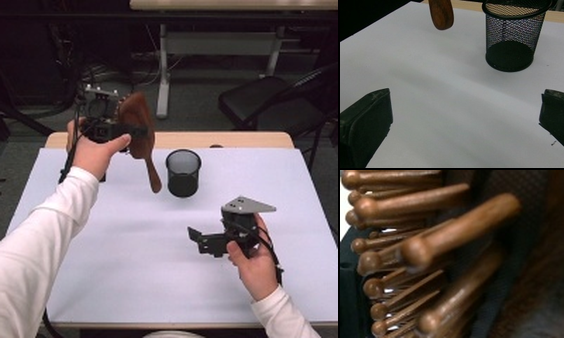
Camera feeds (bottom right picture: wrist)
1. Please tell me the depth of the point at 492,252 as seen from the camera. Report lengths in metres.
0.061 metres
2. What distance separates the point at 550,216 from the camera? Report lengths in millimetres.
49 millimetres
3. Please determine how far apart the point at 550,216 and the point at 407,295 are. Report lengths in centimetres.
4.3 centimetres
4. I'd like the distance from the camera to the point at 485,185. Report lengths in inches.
2.4 inches
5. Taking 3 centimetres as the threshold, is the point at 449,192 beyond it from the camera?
yes
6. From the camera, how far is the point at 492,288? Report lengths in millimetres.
66 millimetres
